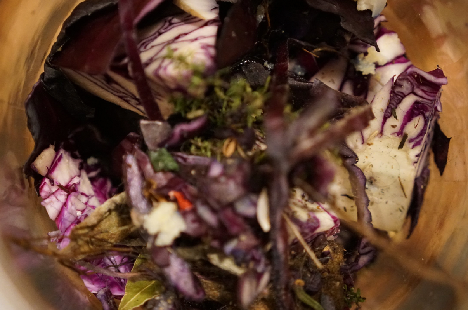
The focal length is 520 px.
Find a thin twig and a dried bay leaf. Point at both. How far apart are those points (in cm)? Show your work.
Thin twig: at (108, 271), depth ≈ 19.7 cm
Dried bay leaf: at (102, 228), depth ≈ 19.9 cm
Offset across the image ≈ 1.6 cm
Depth offset = 19.9 - 19.7 = 0.2 cm
Total distance = √(offset across the image² + depth offset²) = √(1.6² + 0.2²) = 1.6 cm
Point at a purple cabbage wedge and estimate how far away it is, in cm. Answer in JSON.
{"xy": [394, 146], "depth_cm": 23.4}
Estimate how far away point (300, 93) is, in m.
0.213
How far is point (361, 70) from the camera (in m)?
0.241
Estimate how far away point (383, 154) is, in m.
0.233
